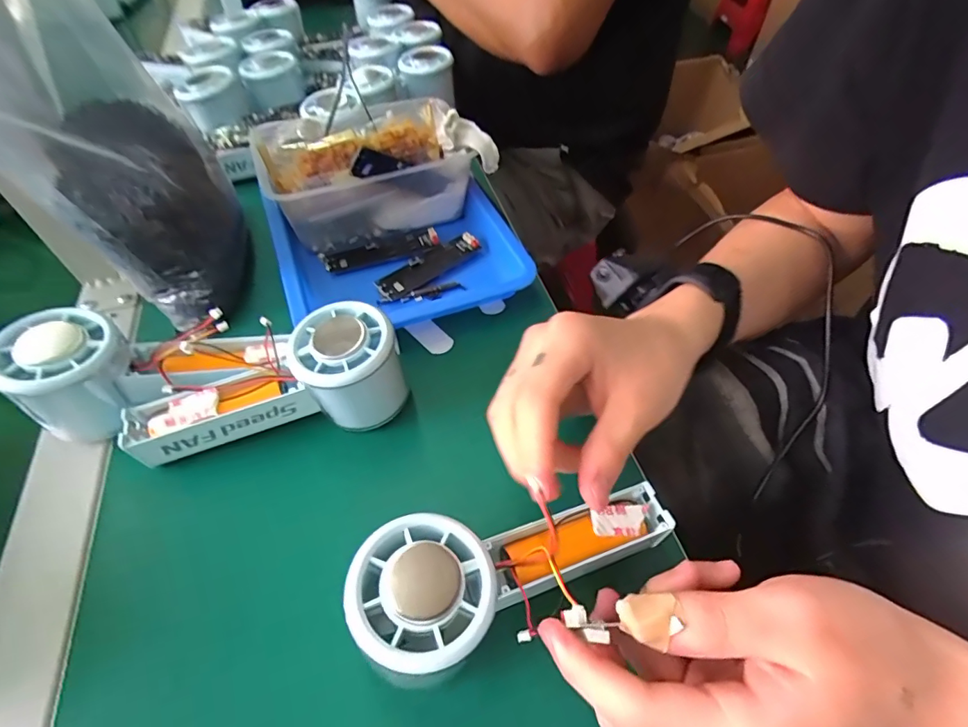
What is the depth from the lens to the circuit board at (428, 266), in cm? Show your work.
Opposite edges: (381, 296), (477, 238)
Actual size across the line of sight ≈ 8.7 cm
Size in the image = √((477 - 381)² + (296 - 238)²) = 112 px
Focal length ≈ 470 px
Depth = focal length · actual size / size in the image = 470 · 8.7 / 112 = 36.5 cm
